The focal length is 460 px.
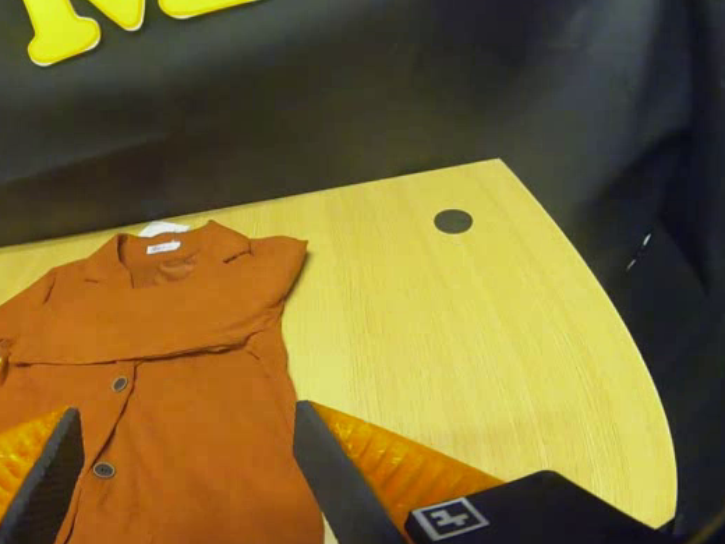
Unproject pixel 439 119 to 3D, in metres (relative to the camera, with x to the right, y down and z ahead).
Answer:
(0.136, -0.257, 0.662)

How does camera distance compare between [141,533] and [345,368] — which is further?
[345,368]

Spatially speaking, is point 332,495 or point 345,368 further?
point 345,368

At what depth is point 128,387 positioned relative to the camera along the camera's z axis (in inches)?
17.16

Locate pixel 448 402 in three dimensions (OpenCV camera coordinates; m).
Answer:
(0.094, 0.145, 0.430)

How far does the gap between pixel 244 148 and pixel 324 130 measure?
0.408 feet

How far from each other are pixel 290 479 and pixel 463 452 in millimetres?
159

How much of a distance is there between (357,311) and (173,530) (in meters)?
0.335

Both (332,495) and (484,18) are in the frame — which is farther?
(484,18)

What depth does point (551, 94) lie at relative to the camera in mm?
660

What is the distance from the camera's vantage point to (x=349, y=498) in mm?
106

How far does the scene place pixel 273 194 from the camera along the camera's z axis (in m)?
0.721

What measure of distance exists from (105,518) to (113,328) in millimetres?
283

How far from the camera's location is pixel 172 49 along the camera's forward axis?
472mm

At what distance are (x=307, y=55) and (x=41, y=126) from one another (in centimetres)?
41.3

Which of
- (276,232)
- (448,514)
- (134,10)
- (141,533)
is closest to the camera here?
(448,514)

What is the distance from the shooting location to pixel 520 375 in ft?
1.458

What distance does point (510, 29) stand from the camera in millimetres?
561

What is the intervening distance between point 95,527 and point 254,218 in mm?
556

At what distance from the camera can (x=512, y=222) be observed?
64.2 centimetres

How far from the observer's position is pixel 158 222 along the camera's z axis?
708mm

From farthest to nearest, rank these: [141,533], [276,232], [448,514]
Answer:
[276,232], [141,533], [448,514]

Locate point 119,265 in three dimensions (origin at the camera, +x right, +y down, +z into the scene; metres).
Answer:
(-0.369, -0.005, 0.611)
